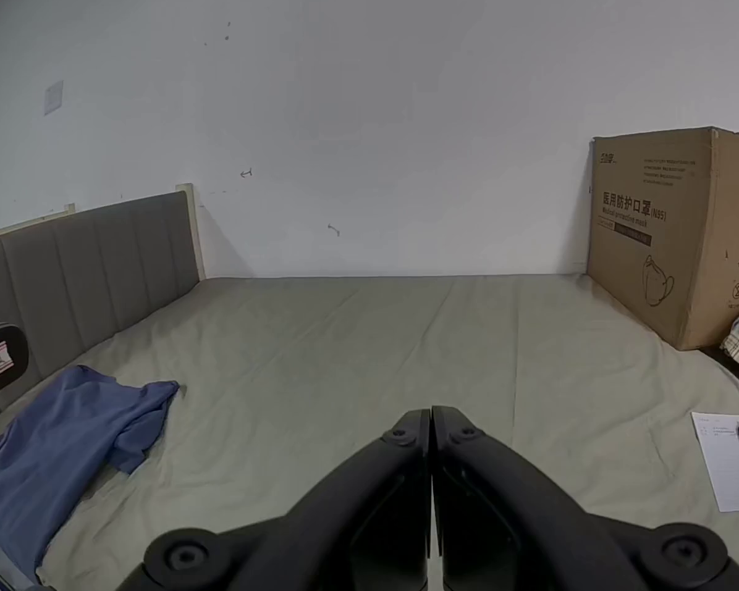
Is the surface at (346, 92) in excess of 200 centimeters from the lens?
1. Yes 2. No
=> 2
Is the surface at (517, 447) in excess of 100 centimeters from the lens?
1. No 2. Yes
=> 1
Is the surface at (303, 150) in excess of 200 centimeters from the lens?
1. No 2. Yes
=> 1
Is the surface at (703, 16) in excess of 40 centimeters from the lens?
1. Yes 2. No
=> 1
Is the surface at (702, 436) in excess of 78 centimeters from the lens?
1. No 2. Yes
=> 1
Is the surface at (610, 268) in excess of 60 centimeters from the lens?
1. Yes 2. No
=> 1
